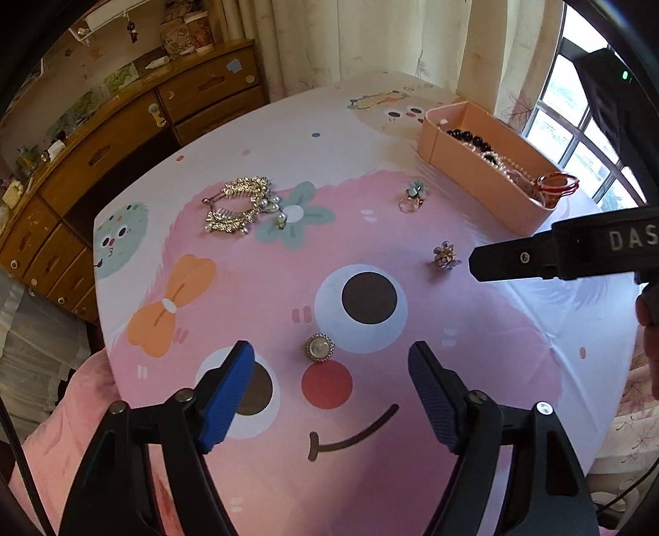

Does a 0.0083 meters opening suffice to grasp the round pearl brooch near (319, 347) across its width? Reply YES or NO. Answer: NO
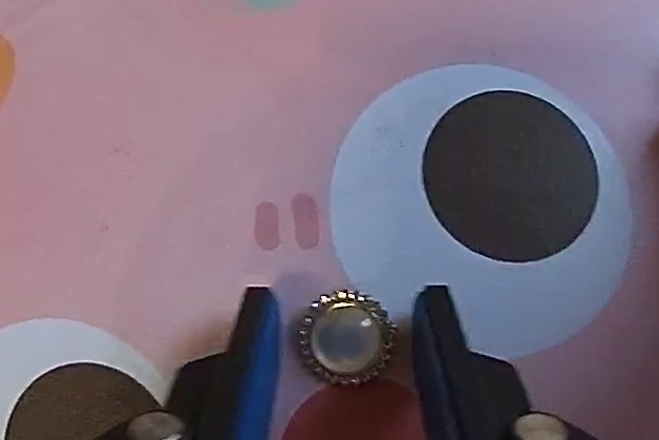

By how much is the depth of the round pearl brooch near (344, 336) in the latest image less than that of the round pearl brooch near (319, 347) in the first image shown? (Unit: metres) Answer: 0.046
